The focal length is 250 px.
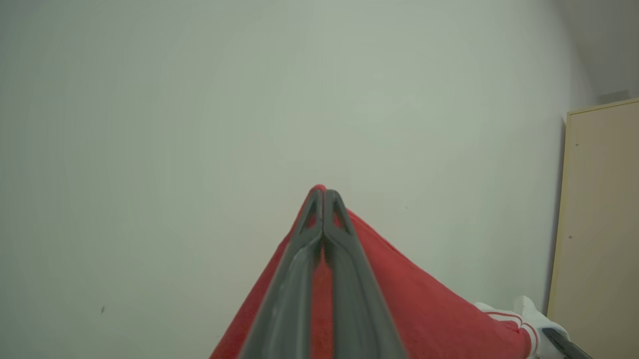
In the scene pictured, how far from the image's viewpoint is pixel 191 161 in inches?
15.17

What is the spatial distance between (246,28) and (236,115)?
150mm

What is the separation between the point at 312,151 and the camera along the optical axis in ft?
1.554

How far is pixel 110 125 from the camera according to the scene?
1.095 feet

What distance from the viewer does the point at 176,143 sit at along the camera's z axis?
37.4 cm

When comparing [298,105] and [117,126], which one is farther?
[298,105]

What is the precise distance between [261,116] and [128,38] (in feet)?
0.701

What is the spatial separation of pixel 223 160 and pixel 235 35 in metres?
0.210

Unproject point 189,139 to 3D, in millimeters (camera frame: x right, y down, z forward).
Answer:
(-204, -54, 382)

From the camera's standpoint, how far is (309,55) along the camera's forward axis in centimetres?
46.1

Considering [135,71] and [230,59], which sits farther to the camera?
[230,59]

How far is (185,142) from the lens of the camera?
0.380m

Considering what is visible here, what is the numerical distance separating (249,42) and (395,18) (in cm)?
35.4

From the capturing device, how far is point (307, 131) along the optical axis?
0.467 meters

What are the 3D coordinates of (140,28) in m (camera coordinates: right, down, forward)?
(-0.250, -0.205, 0.328)

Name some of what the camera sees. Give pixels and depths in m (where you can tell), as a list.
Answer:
- red garment [424,309]
- pale wall [199,99]: 0.385 m

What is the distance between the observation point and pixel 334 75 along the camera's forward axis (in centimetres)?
48.5
